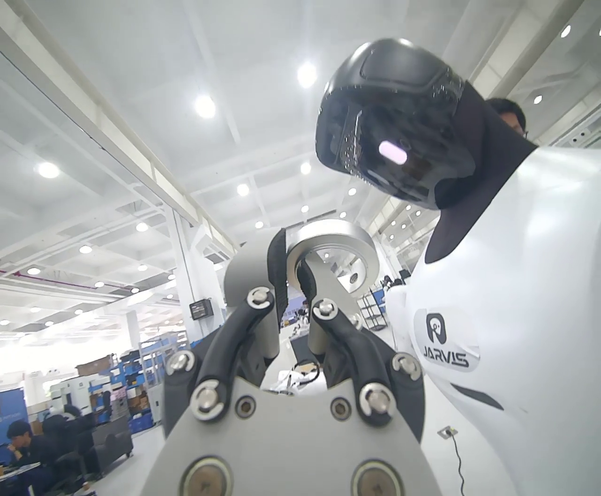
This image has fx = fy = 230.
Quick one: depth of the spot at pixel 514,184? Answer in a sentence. The spot at pixel 514,184 appears at a camera distance of 20.8 cm.
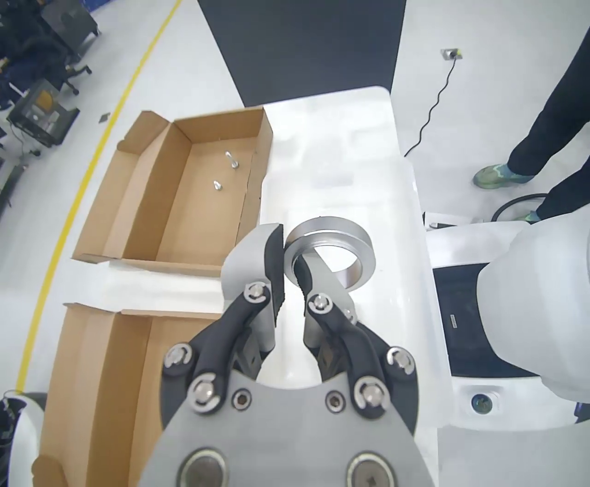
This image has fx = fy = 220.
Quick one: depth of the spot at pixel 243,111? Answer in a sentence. The spot at pixel 243,111 appears at a camera distance of 42.2 cm.
